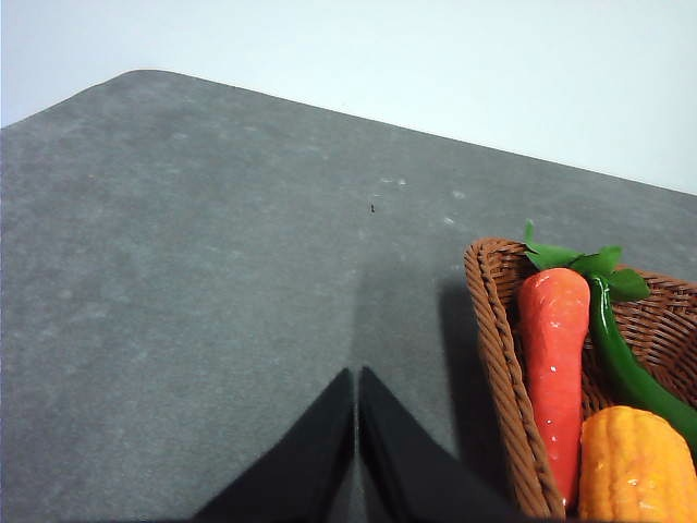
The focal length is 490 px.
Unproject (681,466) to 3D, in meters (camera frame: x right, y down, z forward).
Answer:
(0.132, 0.086, 0.206)

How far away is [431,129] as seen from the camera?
2.394 ft

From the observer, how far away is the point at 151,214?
0.39 m

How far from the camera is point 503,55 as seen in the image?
0.67 meters

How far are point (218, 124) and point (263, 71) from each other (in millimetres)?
165

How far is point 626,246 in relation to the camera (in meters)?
0.54

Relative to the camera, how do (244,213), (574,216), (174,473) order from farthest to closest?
(574,216), (244,213), (174,473)

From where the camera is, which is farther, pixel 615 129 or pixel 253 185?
pixel 615 129

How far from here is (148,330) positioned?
288 millimetres

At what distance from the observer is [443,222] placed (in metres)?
0.49

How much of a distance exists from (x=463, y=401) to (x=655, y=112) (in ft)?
2.00

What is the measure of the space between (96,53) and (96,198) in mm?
424

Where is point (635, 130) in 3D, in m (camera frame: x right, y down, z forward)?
(0.392, -0.188, 0.715)

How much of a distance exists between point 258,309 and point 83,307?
0.10 meters

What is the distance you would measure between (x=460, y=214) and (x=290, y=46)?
355 millimetres

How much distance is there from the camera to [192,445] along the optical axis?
0.768 ft

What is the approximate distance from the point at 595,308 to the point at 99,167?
41.0cm

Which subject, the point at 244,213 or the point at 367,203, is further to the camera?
the point at 367,203

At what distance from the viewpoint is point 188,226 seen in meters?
0.39

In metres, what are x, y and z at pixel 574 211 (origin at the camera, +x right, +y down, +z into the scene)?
(0.253, -0.058, 0.592)

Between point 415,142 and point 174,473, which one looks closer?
point 174,473

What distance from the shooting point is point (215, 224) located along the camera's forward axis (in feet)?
1.30

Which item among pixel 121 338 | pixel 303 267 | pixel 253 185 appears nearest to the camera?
pixel 121 338
